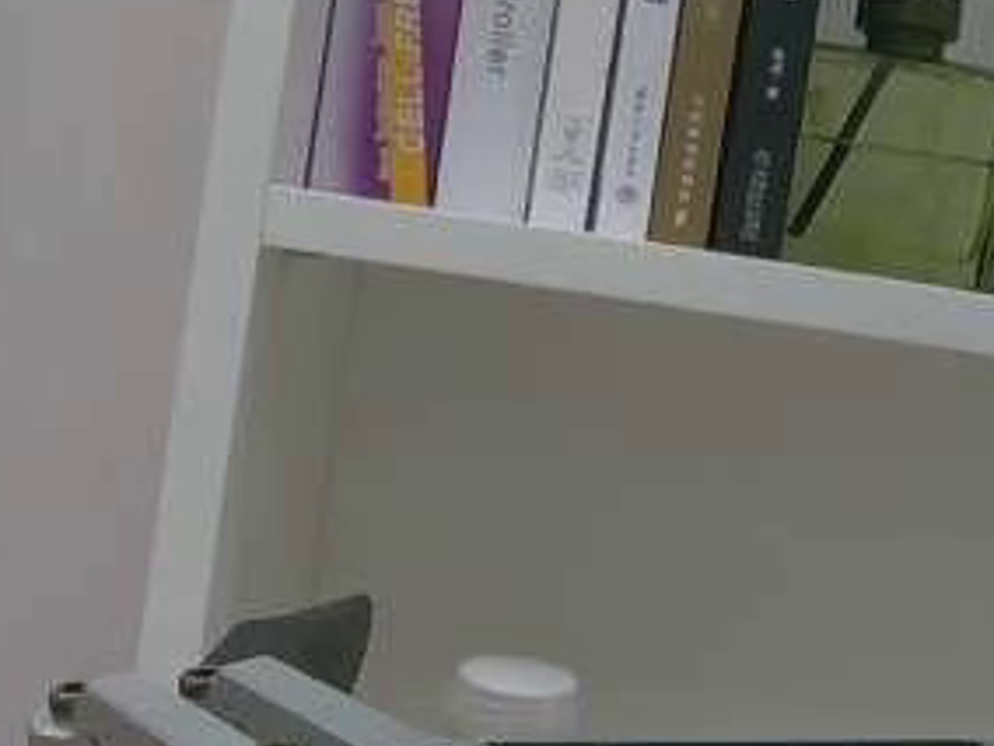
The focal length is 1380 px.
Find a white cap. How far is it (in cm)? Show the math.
Position in the image: (505, 698)
Edge pixels: (453, 698), (579, 698)
Size in pixels = 579 - 453 = 126 px
True size: about 4.0 cm
Depth = focal length * true size / size in pixels = 1380 * 4.0 / 126 = 43.8 cm
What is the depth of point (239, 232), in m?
0.399
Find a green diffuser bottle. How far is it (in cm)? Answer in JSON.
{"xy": [911, 131], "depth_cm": 52.6}
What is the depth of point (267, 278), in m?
0.421
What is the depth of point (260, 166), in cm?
39.9
